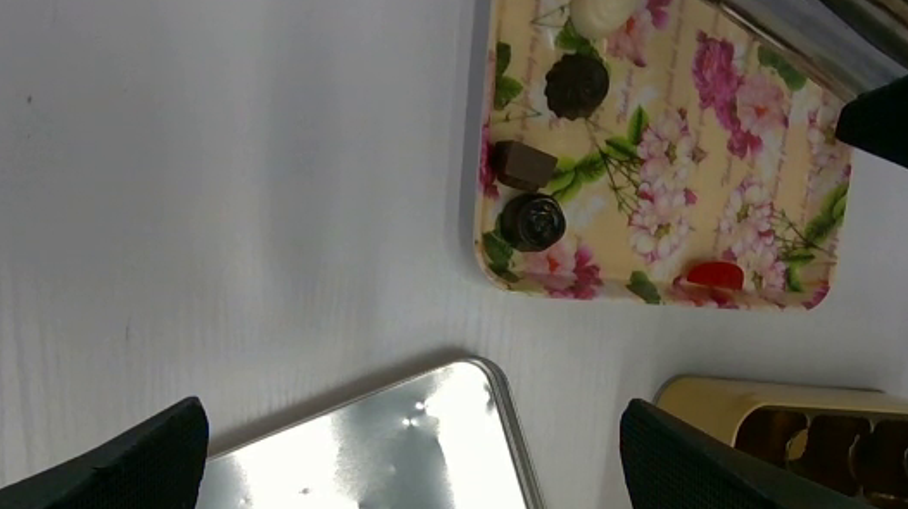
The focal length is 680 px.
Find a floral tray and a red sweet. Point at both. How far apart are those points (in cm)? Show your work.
Floral tray: at (708, 159), depth ~ 34.3 cm
Red sweet: at (712, 273), depth ~ 34.6 cm
Difference across the image ~ 5.8 cm
Depth difference = 34.6 - 34.3 = 0.3 cm
Distance = sqrt(difference across the image**2 + depth difference**2) = sqrt(5.8**2 + 0.3**2) = 5.8 cm
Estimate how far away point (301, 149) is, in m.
0.282
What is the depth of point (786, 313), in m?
0.378
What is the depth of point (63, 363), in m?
0.266
